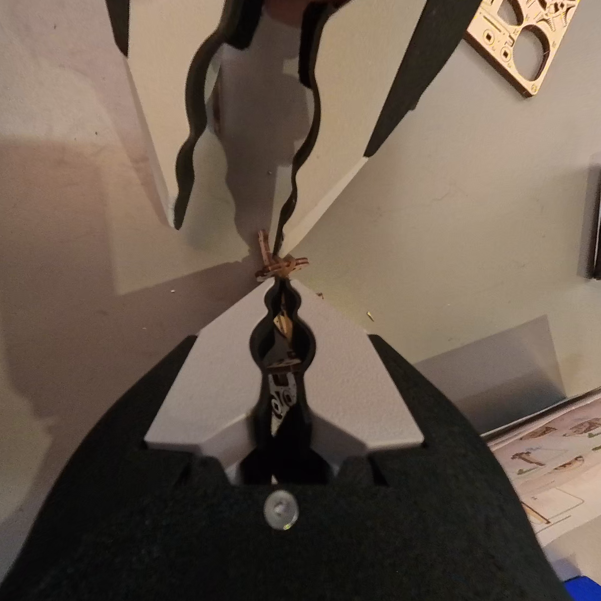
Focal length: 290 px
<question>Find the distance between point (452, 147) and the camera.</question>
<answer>I'd estimate 20.5 cm.</answer>
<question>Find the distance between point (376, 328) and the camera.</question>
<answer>I'd estimate 19.7 cm.</answer>
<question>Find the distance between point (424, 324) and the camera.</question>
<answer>I'd estimate 20.8 cm.</answer>
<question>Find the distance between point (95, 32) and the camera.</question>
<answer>I'd estimate 13.8 cm.</answer>
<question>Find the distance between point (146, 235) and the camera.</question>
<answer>I'd estimate 15.0 cm.</answer>
